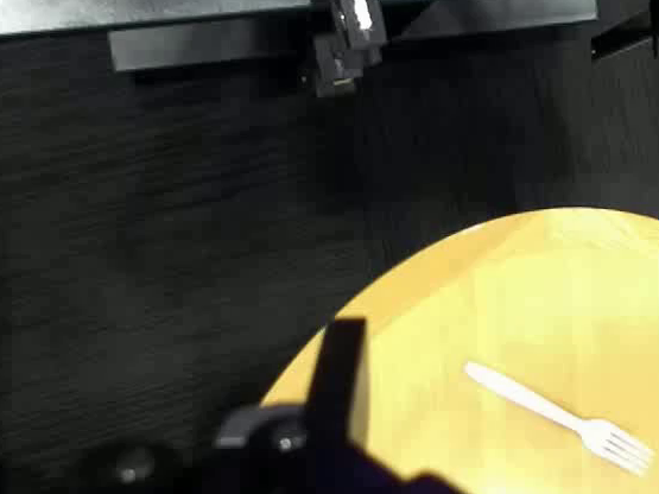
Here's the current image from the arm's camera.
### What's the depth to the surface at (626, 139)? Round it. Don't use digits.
One hundred eighteen centimetres.

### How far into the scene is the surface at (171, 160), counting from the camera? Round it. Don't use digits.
One hundred fourteen centimetres.

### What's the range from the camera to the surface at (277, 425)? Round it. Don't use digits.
Twelve centimetres.

